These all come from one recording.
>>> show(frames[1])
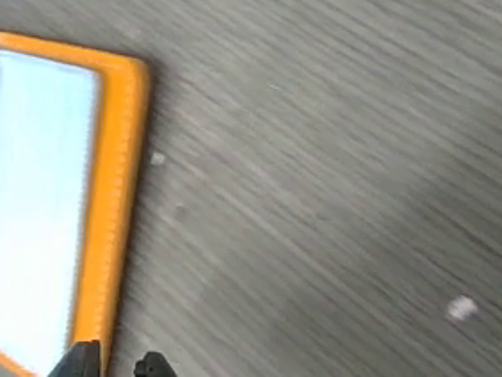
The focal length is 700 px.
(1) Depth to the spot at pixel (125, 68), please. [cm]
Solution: approximately 17.1 cm
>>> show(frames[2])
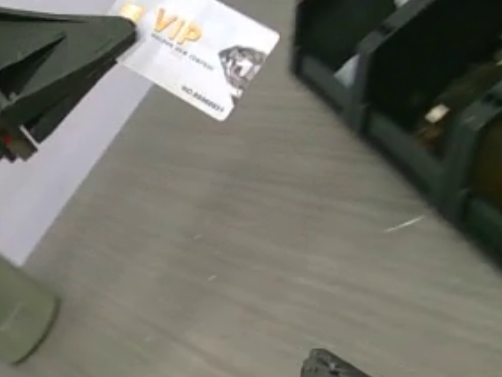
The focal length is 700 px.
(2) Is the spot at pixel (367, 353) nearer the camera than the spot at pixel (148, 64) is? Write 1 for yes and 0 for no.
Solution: 0
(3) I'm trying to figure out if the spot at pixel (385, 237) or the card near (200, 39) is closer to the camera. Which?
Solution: the card near (200, 39)
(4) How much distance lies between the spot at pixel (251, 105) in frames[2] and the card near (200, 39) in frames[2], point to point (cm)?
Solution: approximately 31.3 cm
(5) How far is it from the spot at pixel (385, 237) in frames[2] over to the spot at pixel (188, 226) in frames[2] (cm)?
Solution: approximately 19.7 cm
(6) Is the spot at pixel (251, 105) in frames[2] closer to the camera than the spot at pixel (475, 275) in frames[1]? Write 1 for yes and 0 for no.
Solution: 0
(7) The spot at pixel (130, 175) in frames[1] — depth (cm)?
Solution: approximately 17.4 cm
